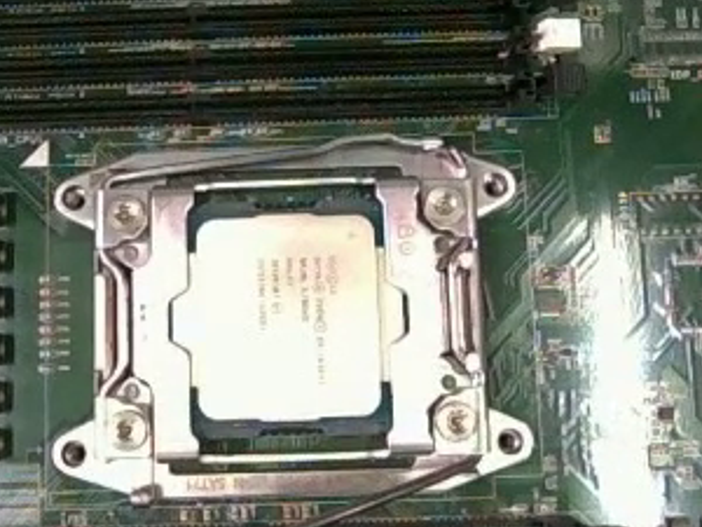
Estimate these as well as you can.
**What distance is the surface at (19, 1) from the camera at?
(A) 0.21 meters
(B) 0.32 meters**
A

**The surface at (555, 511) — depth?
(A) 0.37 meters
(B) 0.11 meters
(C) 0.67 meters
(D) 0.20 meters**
D

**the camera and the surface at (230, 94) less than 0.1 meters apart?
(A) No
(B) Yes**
A

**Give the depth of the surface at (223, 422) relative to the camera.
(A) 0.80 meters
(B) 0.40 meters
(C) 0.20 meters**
C

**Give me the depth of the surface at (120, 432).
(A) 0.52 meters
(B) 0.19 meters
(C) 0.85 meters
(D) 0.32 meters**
B

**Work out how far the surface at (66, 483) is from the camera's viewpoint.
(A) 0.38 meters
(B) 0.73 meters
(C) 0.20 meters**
C

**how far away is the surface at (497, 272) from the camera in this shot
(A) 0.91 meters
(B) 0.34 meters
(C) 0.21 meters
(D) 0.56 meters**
C

